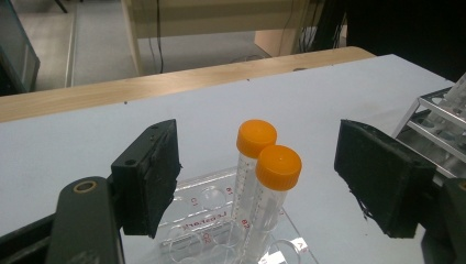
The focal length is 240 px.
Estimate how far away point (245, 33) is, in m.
2.550
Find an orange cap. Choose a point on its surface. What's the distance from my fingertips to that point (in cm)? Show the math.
Where the fingertips would meet: pixel (254, 136), depth: about 11.2 cm
Orange cap: pixel (278, 165), depth: about 11.0 cm
Forward = object depth - fingertip depth = 11.0 - 11.2 = -0.2 cm
Right of the fingertips: about 1.1 cm
Down from the fingertips: about 1.3 cm
Straight-line distance = sqrt(forward^2 + right^2 + down^2) = sqrt((-0.2)^2 + 1.1^2 + 1.3^2) = 1.7 cm
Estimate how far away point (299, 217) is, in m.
0.225
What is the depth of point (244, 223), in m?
0.142
